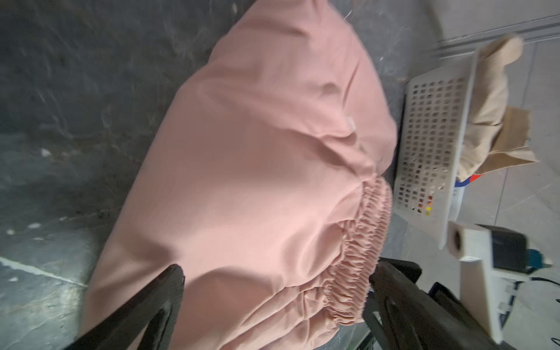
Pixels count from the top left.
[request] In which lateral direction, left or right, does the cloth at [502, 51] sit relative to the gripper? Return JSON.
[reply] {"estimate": "right"}
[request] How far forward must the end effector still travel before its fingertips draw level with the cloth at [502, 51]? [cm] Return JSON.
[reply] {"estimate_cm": 25.5}
